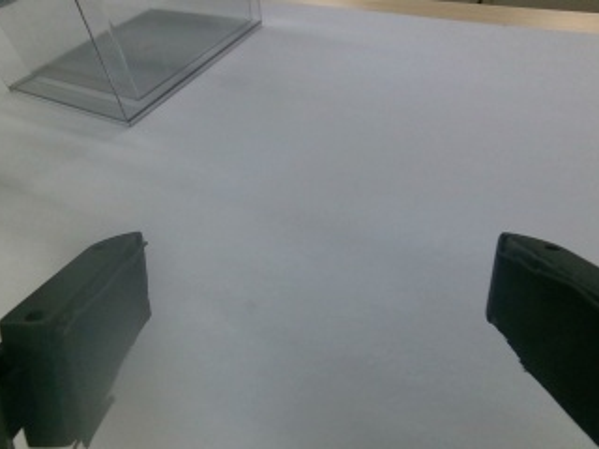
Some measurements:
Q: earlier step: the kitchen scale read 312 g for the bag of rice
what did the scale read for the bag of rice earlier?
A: it read 312 g.
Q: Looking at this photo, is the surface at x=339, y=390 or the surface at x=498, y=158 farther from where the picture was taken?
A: surface at x=498, y=158
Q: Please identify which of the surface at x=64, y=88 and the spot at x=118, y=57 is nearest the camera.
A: spot at x=118, y=57
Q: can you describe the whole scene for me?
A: two dark gripper fingers are spread apart over a plain, pale surface. a clear, boxy container sits on it at the upper left, partly cut off by the frame. there's a strip of light wood colour along the top right, and nothing is between the fingers.
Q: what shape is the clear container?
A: boxy, with straight edges
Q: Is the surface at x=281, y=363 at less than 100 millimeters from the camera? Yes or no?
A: No.
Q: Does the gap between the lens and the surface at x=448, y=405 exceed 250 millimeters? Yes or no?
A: No.
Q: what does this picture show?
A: it's a view between two dark gripper fingers over a mostly empty whitish surface, with a see-through container off in the top left corner.
